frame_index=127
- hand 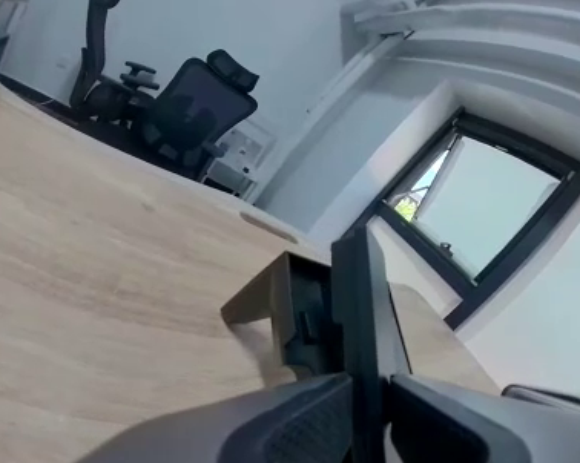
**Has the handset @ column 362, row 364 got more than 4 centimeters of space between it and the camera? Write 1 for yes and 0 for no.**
1

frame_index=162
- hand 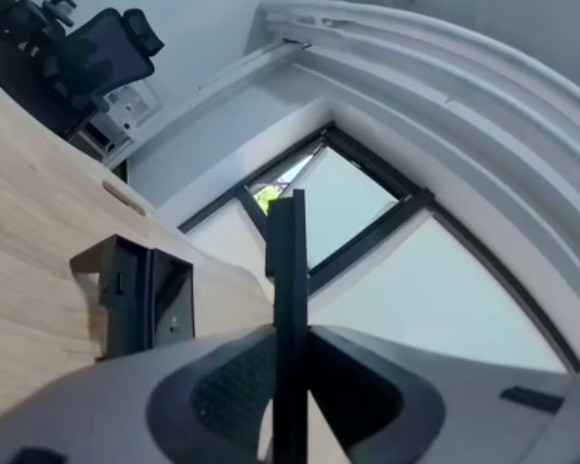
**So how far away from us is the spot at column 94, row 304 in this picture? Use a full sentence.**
Measured from the camera, the spot at column 94, row 304 is 19.5 centimeters away.

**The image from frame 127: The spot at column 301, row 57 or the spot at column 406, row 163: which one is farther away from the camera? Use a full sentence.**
Measured from the camera, the farther of the spot at column 301, row 57 and the spot at column 406, row 163 is the spot at column 301, row 57.

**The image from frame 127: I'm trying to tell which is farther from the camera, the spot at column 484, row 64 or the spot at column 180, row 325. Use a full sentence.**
Between the spot at column 484, row 64 and the spot at column 180, row 325, the greater distance from the camera belongs to the spot at column 484, row 64.

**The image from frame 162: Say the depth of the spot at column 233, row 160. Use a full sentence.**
The depth at the spot at column 233, row 160 is 137.1 centimeters.

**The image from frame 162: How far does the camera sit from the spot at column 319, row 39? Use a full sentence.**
The camera sees the spot at column 319, row 39 at a depth of 122.5 centimeters.

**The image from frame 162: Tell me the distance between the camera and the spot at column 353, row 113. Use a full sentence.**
The distance between the lens and the spot at column 353, row 113 is 126.0 centimeters.

